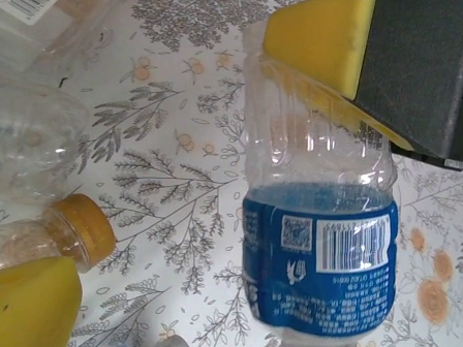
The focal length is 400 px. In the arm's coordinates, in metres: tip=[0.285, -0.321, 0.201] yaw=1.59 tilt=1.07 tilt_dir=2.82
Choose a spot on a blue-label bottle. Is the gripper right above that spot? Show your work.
Blue-label bottle: pixel (319, 271)
Going straight down, the gripper lands at: (112, 322)
Error right in the image ≈ 0.027 m
Error up in the image ≈ 0.006 m
Image right, in the arm's axes = (cos(yaw), sin(yaw)) = (cos(1.59), sin(1.59)) = (-0.019, 1.000)
Image up, in the arm's axes = (-sin(yaw), cos(yaw)) = (-1.000, -0.019)
Move = error right × image right + error up × image up = 0.027 × (-0.019, 1.000) + 0.006 × (-1.000, -0.019) = (-0.007, 0.027) m
Goal = tip + move = (0.285, -0.321) + (-0.007, 0.027) = (0.278, -0.294) m
Distance to move = √((-0.007)² + 0.027²) = 0.028 m
Lined up (within 0.02 m)? 0.028 ≥ 0.02, so no
